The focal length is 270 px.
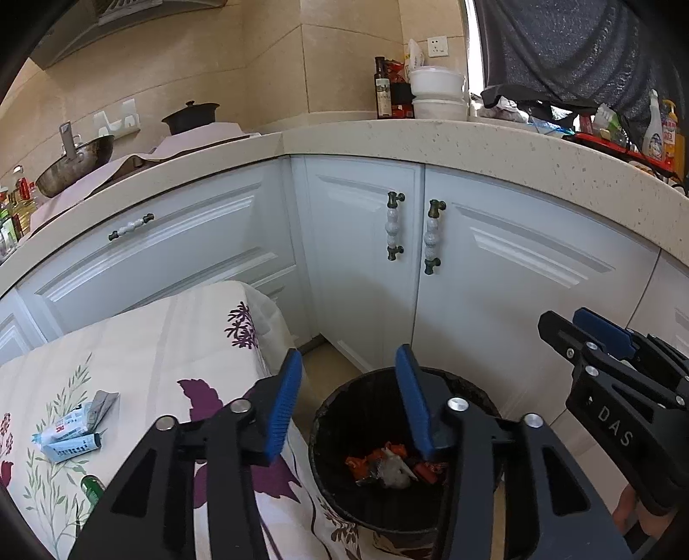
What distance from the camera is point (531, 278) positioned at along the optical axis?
278mm

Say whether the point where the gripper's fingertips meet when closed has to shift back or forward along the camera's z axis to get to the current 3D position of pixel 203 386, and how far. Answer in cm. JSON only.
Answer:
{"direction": "forward", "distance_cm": 5.9}

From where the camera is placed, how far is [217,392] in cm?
18.5

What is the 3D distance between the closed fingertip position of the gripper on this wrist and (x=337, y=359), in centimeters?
82.5

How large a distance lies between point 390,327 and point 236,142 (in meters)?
0.544

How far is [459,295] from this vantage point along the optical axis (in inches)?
15.33

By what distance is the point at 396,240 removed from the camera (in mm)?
442

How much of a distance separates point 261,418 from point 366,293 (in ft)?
1.746

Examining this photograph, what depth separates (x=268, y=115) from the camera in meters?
0.802

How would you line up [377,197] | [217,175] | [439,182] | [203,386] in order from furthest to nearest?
[217,175] → [377,197] → [439,182] → [203,386]

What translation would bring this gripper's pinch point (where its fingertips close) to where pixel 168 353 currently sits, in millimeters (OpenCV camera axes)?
(-185, 31, 90)

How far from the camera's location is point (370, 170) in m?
0.420

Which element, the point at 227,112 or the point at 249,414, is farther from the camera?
the point at 227,112

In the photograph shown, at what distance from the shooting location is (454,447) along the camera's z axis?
0.061m

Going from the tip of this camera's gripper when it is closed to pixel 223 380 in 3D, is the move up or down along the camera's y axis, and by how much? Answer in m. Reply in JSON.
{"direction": "down", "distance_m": 0.042}

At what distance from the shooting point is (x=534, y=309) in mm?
289

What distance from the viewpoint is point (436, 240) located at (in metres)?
0.357

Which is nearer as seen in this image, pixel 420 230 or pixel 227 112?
pixel 420 230

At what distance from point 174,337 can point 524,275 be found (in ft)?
1.394

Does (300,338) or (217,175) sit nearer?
(217,175)

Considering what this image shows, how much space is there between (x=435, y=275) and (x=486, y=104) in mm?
596

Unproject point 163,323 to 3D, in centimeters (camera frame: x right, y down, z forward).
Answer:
(-22.3, 4.2, 26.1)

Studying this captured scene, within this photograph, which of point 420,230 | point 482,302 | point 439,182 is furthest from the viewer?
point 420,230

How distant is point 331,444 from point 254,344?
22.3 centimetres

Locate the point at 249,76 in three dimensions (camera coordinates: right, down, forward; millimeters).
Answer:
(-421, -901, 790)

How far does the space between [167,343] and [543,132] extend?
3.020ft

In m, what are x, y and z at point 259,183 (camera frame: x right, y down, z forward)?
(-0.217, -0.258, 0.582)
